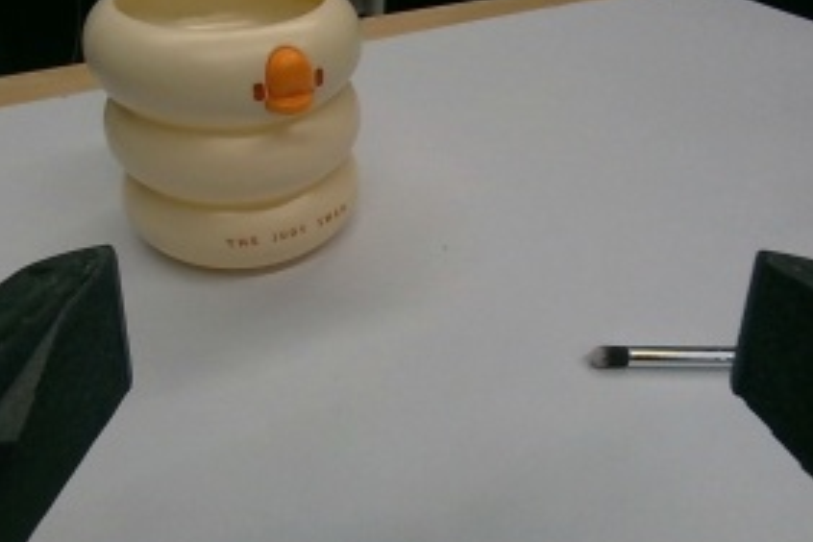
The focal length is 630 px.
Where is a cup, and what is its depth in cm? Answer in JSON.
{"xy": [223, 110], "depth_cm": 20.8}
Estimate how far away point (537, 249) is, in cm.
28.0
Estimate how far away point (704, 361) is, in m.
0.230
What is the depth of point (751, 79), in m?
0.440
